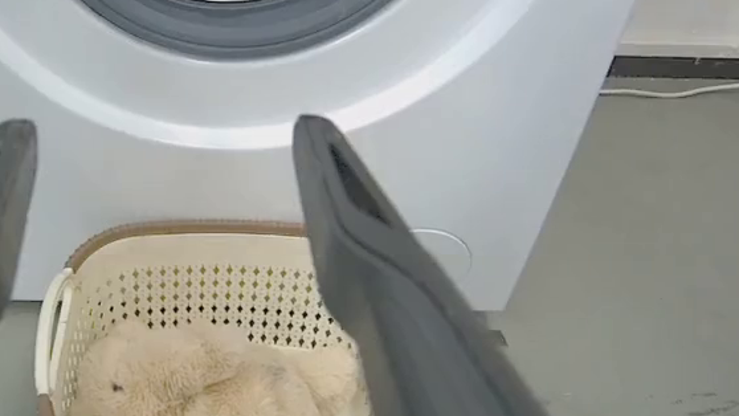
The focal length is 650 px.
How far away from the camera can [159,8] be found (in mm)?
483

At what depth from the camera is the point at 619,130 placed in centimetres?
114.2

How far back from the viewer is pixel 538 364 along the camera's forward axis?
758 mm

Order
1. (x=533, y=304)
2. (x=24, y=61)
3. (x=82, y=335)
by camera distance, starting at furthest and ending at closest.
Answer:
(x=533, y=304) > (x=82, y=335) > (x=24, y=61)

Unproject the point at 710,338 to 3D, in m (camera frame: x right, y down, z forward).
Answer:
(0.353, 0.134, 0.837)

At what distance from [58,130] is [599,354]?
1.963 ft

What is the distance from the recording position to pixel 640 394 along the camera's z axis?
29.93 inches

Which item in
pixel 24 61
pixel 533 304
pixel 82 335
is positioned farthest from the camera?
pixel 533 304

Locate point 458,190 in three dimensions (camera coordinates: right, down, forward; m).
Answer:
(0.076, -0.017, 0.631)

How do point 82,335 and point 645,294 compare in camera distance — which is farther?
point 645,294

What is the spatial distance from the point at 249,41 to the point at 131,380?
0.28m

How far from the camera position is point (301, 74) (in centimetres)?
53.6

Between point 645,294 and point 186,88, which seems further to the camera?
point 645,294

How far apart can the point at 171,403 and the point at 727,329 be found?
632 millimetres

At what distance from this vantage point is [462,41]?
54.4 centimetres

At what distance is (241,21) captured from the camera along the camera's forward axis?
507 millimetres

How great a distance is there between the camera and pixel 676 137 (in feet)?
3.78

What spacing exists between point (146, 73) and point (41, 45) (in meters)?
0.09

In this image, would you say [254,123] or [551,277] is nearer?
[254,123]

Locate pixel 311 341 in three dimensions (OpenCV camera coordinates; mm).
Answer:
(-58, 129, 664)

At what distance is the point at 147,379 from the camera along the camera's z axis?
0.50 meters

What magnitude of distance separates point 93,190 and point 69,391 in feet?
0.55

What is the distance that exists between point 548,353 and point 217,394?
39.3 cm
